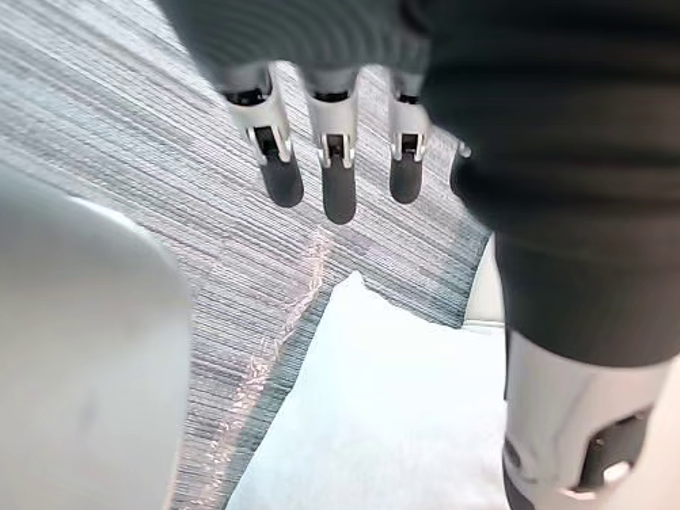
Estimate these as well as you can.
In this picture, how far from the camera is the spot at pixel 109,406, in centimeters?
13.3 cm
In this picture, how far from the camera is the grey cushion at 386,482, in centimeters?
39.9 cm
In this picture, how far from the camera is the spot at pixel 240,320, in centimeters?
59.3 cm
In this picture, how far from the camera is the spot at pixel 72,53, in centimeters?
57.1 cm
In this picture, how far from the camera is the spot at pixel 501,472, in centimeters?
34.7 cm
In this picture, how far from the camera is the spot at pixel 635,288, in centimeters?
5.4 cm
